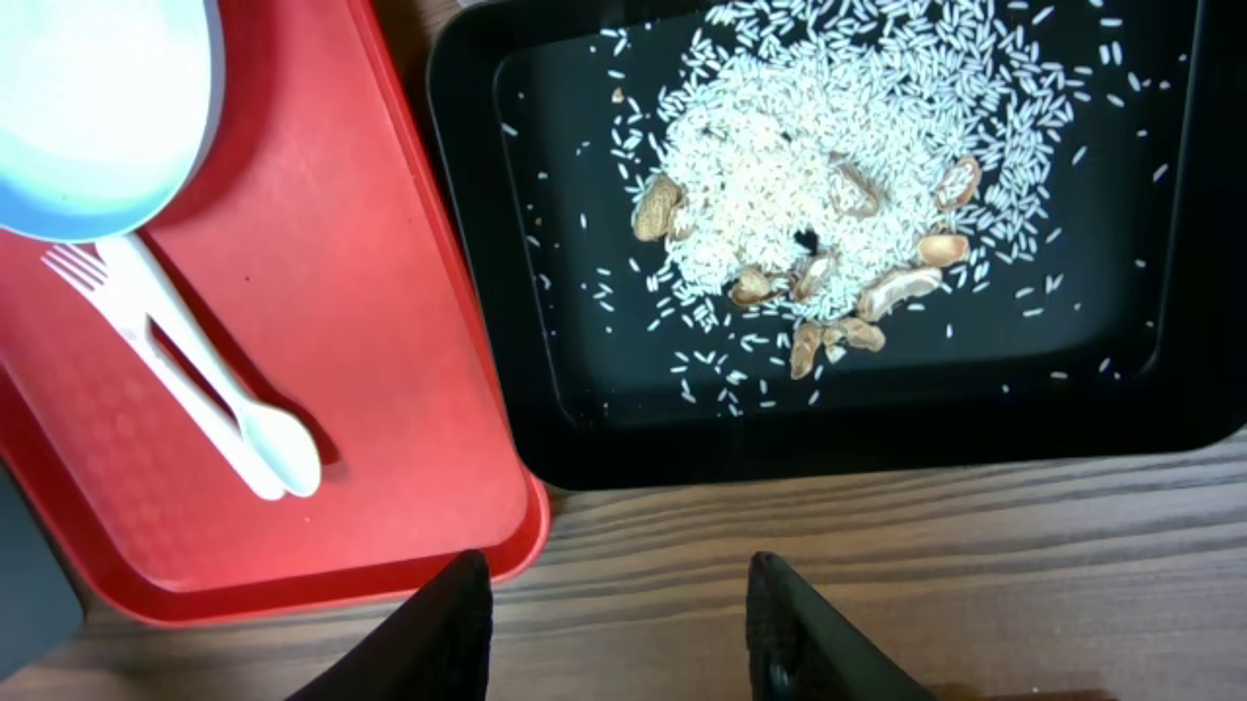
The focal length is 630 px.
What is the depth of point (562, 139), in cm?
25.2
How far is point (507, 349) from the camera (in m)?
0.258
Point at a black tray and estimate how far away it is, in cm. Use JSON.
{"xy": [916, 409], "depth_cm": 26.7}
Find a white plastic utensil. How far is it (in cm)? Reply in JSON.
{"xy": [275, 435], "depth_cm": 31.5}
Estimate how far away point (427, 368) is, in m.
0.298
